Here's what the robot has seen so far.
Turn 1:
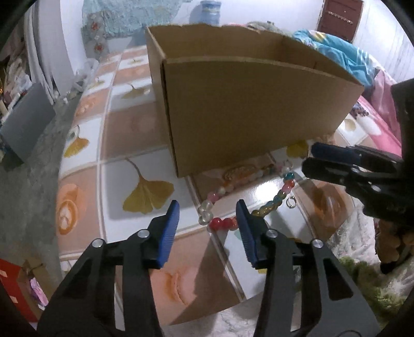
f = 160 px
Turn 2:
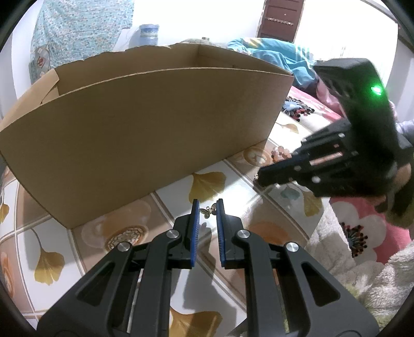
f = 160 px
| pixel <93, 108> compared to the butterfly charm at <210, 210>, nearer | pixel <93, 108> |
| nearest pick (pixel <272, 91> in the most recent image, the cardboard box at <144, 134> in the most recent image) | cardboard box at <144, 134> in the most recent image |
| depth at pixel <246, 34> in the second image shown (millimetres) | 2147 |
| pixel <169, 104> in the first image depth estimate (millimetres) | 83 |
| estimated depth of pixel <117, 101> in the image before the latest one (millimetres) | 224 |
